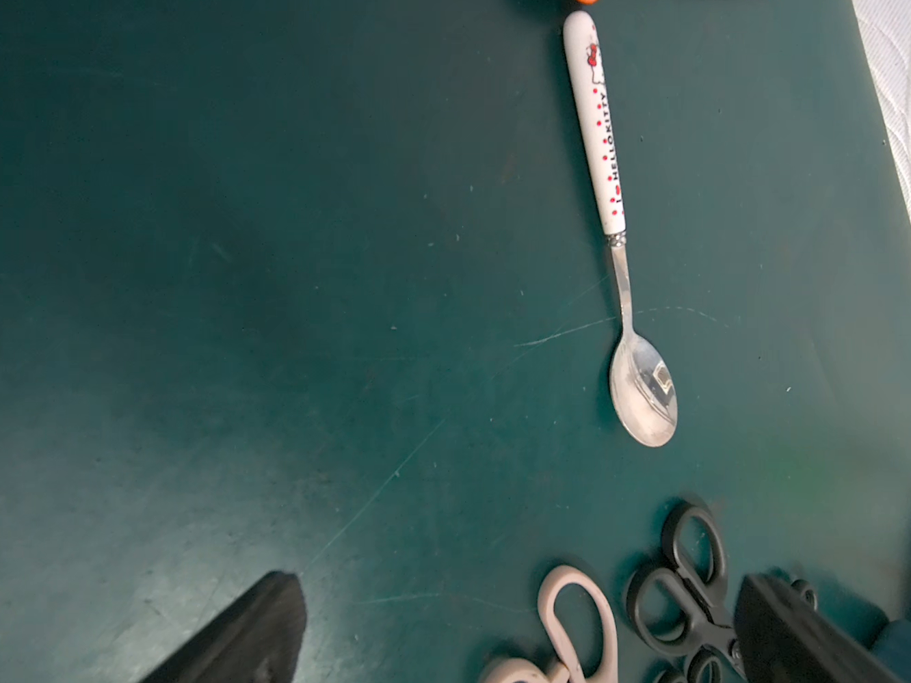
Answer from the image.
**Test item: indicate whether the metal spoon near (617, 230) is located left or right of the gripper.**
Right.

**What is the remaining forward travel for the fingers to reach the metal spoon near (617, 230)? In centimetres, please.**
13.8 centimetres.

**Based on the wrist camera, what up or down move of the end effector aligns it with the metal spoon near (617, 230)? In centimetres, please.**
Up 3.9 centimetres.

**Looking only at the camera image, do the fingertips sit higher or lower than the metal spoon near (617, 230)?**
Lower.

